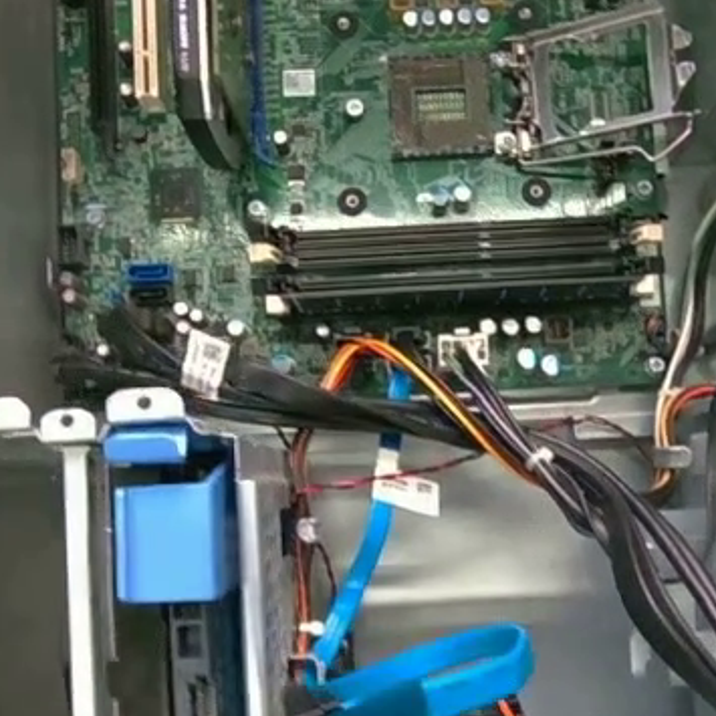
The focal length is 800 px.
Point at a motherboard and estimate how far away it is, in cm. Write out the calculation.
Location: (406, 148)
Opposite edges: (60, 167), (661, 174)
Size in pixels = √((661 - 60)² + (174 - 167)²) = 601 px
Actual size ≈ 24.4 cm
Distance from the camera = focal length × actual size / size in pixels = 800 × 24.4 / 601 = 32.5 cm
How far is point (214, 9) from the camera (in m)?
0.26
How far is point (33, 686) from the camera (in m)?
0.28
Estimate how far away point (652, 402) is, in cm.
32.8
